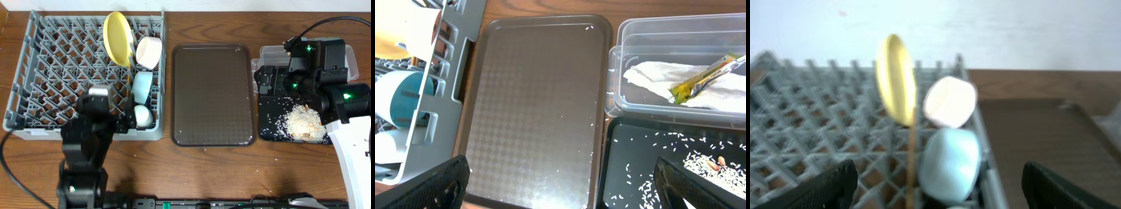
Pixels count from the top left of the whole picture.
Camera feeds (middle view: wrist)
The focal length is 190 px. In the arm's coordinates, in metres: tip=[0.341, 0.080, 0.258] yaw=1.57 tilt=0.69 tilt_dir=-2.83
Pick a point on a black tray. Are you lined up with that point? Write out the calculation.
Black tray: pixel (629, 151)
Going straight down, the gripper lands at: (595, 153)
Gap right in the picture ≈ 0.060 m
Gap up in the picture ≈ 0.004 m
Picture right, in the arm's axes = (cos(yaw), sin(yaw)) = (cos(1.57), sin(1.57)) = (0.001, 1.000)
Picture up, in the arm's axes = (-sin(yaw), cos(yaw)) = (-1.000, 0.001)
Move = gap right · picture right + gap up · picture up = 0.060 · (0.001, 1.000) + 0.004 · (-1.000, 0.001) = (-0.004, 0.060) m
Target = tip + move = (0.341, 0.080) + (-0.004, 0.060) = (0.337, 0.140) m
Length of the move = √((-0.004)² + 0.060²) = 0.060 m
Lined up (within 0.02 m)? 0.060 ≥ 0.02, so no
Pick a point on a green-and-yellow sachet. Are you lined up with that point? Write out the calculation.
Green-and-yellow sachet: pixel (702, 78)
Going straight down, the gripper lands at: (595, 153)
Gap right in the picture ≈ 0.170 m
Gap up in the picture ≈ 0.114 m
Picture right, in the arm's axes = (cos(yaw), sin(yaw)) = (cos(1.57), sin(1.57)) = (0.001, 1.000)
Picture up, in the arm's axes = (-sin(yaw), cos(yaw)) = (-1.000, 0.001)
Move = gap right · picture right + gap up · picture up = 0.170 · (0.001, 1.000) + 0.114 · (-1.000, 0.001) = (-0.114, 0.170) m
Target = tip + move = (0.341, 0.080) + (-0.114, 0.170) = (0.227, 0.250) m
Length of the move = √((-0.114)² + 0.170²) = 0.205 m
Lined up (within 0.02 m)? 0.205 ≥ 0.02, so no
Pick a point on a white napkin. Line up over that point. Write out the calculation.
White napkin: pixel (653, 78)
Going straight down, the gripper lands at: (595, 153)
Gap right in the picture ≈ 0.105 m
Gap up in the picture ≈ 0.127 m
Picture right, in the arm's axes = (cos(yaw), sin(yaw)) = (cos(1.57), sin(1.57)) = (0.001, 1.000)
Picture up, in the arm's axes = (-sin(yaw), cos(yaw)) = (-1.000, 0.001)
Move = gap right · picture right + gap up · picture up = 0.105 · (0.001, 1.000) + 0.127 · (-1.000, 0.001) = (-0.127, 0.105) m
Target = tip + move = (0.341, 0.080) + (-0.127, 0.105) = (0.214, 0.185) m
Length of the move = √((-0.127)² + 0.105²) = 0.165 m
Already lined up (within 0.02 m)? 0.165 ≥ 0.02, so no
